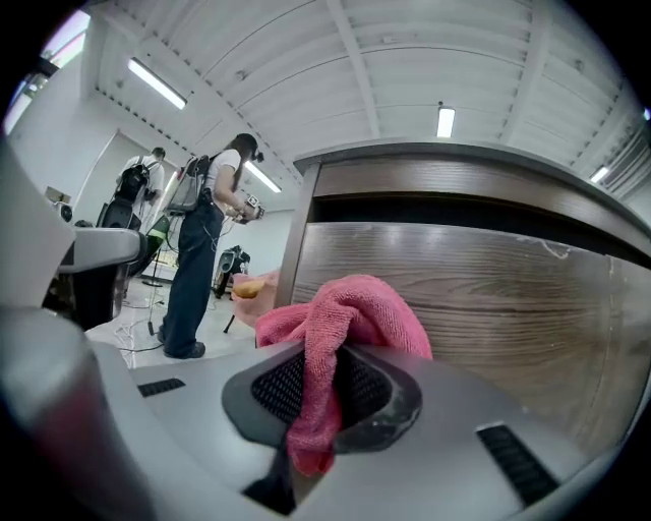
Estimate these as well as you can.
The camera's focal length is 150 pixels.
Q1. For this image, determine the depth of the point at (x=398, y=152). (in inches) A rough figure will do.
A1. roughly 5 inches

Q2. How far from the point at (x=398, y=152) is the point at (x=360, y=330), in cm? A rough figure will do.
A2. roughly 15 centimetres

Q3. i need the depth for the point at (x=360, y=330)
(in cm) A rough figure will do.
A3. roughly 8 centimetres

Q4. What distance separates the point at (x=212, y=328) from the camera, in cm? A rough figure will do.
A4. roughly 125 centimetres

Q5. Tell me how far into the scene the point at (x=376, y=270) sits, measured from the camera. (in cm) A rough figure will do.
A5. roughly 11 centimetres

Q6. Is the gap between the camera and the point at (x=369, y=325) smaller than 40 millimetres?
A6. no

